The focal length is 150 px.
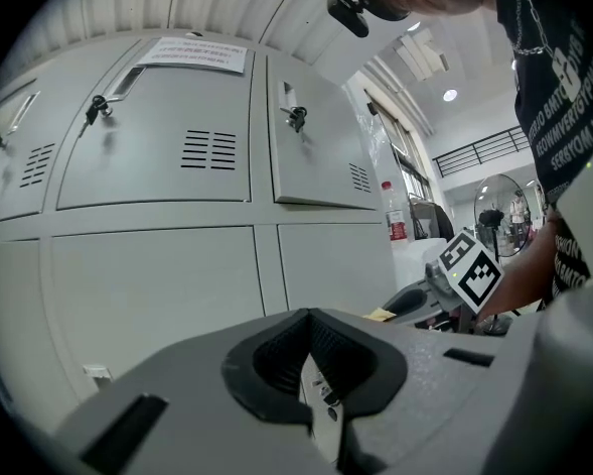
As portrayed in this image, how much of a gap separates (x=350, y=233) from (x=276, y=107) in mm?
262

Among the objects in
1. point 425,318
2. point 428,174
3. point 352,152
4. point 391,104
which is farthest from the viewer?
point 428,174

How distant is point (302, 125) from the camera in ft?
0.60

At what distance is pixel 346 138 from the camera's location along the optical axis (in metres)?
0.31

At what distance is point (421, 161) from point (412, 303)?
583.9 cm

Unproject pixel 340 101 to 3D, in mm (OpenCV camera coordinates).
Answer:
(125, -401, 345)

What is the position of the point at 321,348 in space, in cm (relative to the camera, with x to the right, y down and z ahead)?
(1.5, 7.0, 8.3)

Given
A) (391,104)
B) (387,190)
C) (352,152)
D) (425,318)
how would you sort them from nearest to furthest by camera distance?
(425,318) < (352,152) < (387,190) < (391,104)

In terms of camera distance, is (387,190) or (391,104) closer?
(387,190)

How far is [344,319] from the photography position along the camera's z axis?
90mm

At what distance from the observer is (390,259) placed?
330mm

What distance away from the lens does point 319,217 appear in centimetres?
23.8

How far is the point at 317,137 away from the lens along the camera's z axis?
0.25 m

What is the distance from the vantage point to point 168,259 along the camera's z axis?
0.13 m

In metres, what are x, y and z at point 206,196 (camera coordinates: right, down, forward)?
(-0.105, -0.048, 0.162)

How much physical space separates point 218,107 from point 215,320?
0.958 ft

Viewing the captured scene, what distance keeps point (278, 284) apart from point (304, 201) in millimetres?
124

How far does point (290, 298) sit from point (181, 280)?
0.13 m

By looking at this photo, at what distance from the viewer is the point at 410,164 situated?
2.74 metres

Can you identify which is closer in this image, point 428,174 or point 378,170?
point 378,170

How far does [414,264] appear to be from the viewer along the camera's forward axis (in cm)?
32.0

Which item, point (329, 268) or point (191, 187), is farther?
point (329, 268)

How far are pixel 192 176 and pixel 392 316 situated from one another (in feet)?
1.09
